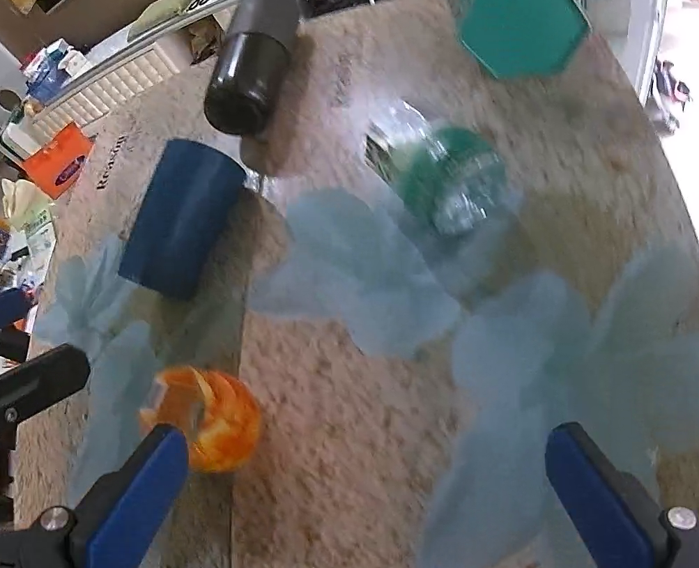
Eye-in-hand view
1. How big is the depth gap between the surface at x=240, y=72 and the surface at x=319, y=415? Tell me briefly.
Roughly 8.2 centimetres.
2. Now find how far the surface at x=319, y=415 is from the surface at x=240, y=72. Tell me briefly.
That's roughly 29.2 centimetres.
3. Is the surface at x=210, y=243 farther from the camera than the surface at x=185, y=120? Reply YES or NO.
NO
4. If I drew a straight line from the surface at x=90, y=61 to the surface at x=454, y=330, how long would it be? Tell me briefly.
About 221.6 centimetres, straight-line.
5. how far past the surface at x=454, y=330 is the surface at x=90, y=61, depth-wise
Tell me briefly.
I'd say 135.8 centimetres.
6. The surface at x=83, y=43 is how far from the camera? Tell me briefly.
172.4 centimetres.
7. What's the 3D distance the surface at x=185, y=120 to the surface at x=210, y=243? Tell me briefly.
Just about 21.0 centimetres.
